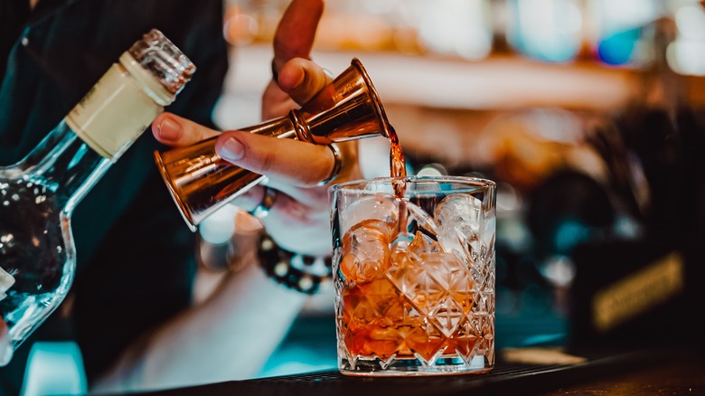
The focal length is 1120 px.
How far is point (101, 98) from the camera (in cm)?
53.5
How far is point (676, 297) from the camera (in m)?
0.891
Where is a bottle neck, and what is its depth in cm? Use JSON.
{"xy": [96, 132], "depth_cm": 53.8}
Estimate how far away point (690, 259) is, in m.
0.894
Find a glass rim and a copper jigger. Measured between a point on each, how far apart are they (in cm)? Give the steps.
Glass rim: at (413, 178), depth ≈ 53.7 cm
Copper jigger: at (305, 123), depth ≈ 57.8 cm
Gap across the image ≈ 6.1 cm
Depth gap = 57.8 - 53.7 = 4.1 cm
Straight-line distance = √(gap across the image² + depth gap²) = √(6.1² + 4.1²) = 7.3 cm
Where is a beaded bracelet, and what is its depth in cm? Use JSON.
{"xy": [294, 267], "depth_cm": 77.7}
